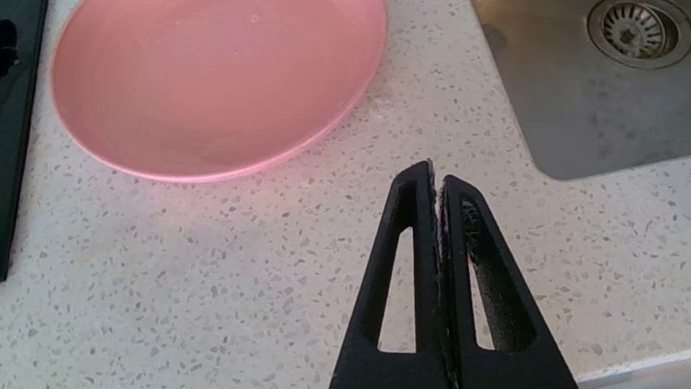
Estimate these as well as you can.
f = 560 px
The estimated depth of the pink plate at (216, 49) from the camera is 37.1 centimeters.
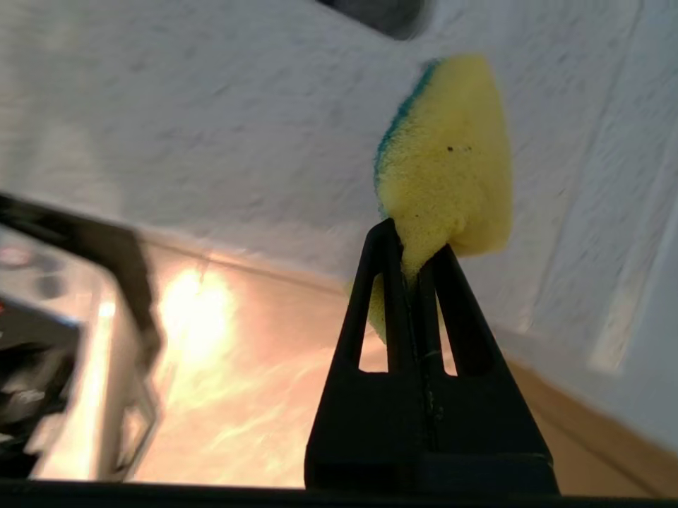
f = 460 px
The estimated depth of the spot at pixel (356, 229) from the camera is 19.4 centimeters.
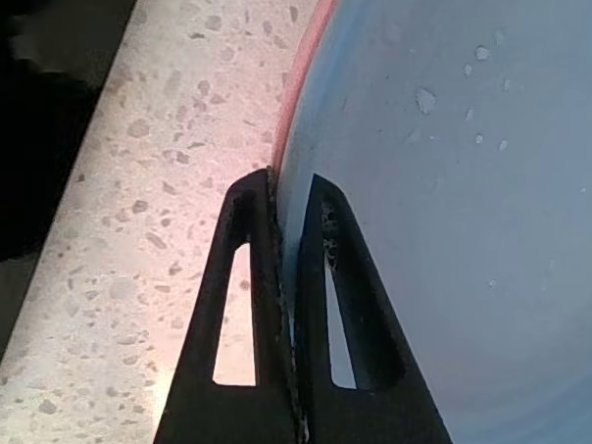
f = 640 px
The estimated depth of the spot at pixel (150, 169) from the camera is 13.7 centimeters.
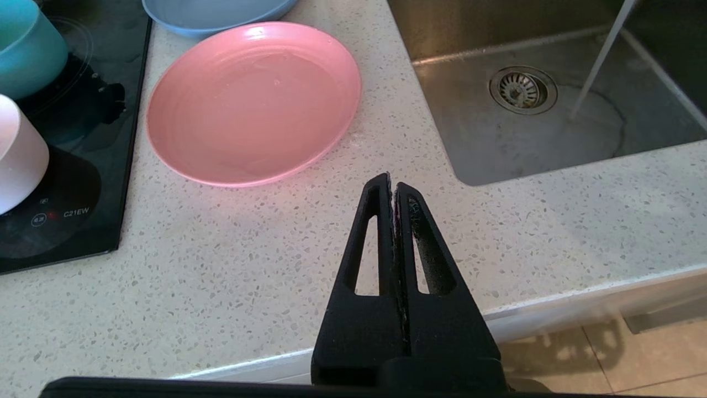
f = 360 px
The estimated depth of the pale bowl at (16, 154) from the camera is 30.7 centimeters.
